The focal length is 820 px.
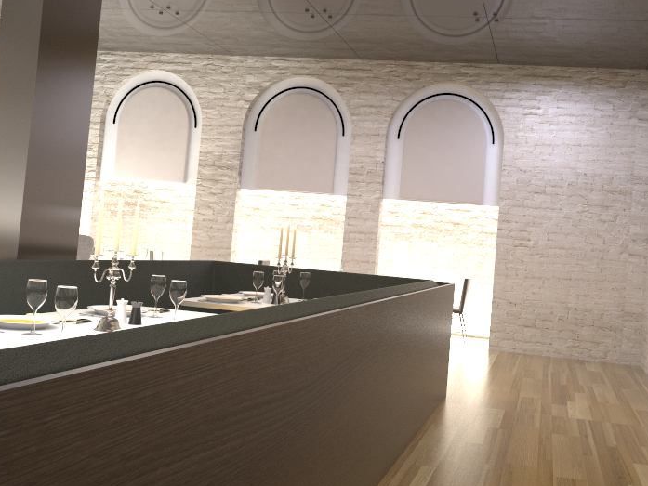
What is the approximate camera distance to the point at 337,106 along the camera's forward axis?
38.4 feet

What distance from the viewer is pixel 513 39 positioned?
380 inches

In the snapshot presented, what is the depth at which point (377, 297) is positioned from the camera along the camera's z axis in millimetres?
4597

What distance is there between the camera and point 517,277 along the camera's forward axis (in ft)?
35.7

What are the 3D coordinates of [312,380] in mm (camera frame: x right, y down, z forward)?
(-38, 489, 2968)

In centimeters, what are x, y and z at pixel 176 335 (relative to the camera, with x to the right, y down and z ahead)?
(-38, 24, 217)

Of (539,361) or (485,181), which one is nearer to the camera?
(539,361)

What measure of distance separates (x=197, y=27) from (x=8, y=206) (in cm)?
556

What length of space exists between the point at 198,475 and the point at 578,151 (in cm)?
955

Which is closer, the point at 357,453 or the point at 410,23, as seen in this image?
the point at 357,453

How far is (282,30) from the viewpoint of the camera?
10.3 metres

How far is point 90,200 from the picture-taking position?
41.2 feet

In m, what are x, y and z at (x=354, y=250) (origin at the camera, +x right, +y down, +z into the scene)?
(0.43, 0.10, 11.47)

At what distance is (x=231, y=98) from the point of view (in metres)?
12.0

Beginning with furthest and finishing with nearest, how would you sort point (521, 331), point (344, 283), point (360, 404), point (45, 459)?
point (521, 331) → point (344, 283) → point (360, 404) → point (45, 459)

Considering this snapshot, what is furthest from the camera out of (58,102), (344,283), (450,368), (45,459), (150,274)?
(450,368)

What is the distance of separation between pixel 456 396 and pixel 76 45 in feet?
13.8

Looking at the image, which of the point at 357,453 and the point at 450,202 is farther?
the point at 450,202

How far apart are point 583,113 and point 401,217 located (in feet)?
11.0

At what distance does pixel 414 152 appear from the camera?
11.4 metres

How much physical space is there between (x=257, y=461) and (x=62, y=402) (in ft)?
3.64

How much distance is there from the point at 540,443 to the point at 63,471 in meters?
4.65

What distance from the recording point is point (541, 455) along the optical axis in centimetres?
525
